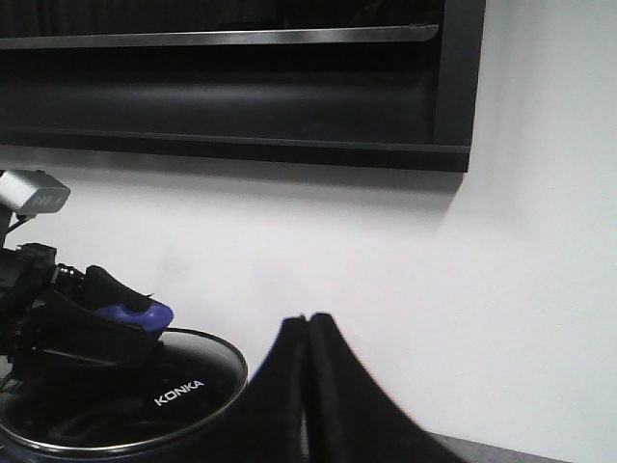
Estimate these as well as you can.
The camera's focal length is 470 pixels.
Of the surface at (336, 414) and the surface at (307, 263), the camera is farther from the surface at (307, 263).
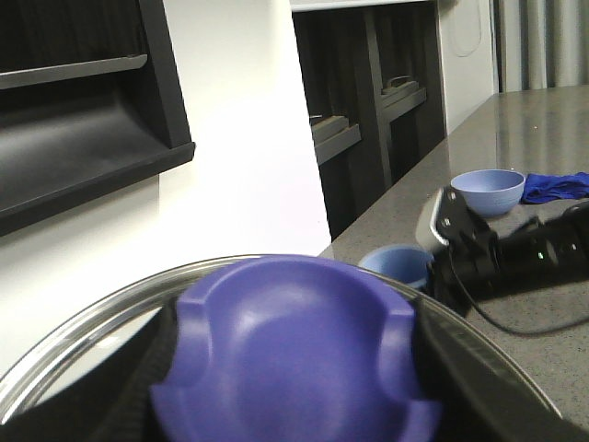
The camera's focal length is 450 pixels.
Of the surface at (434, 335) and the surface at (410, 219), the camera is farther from the surface at (410, 219).
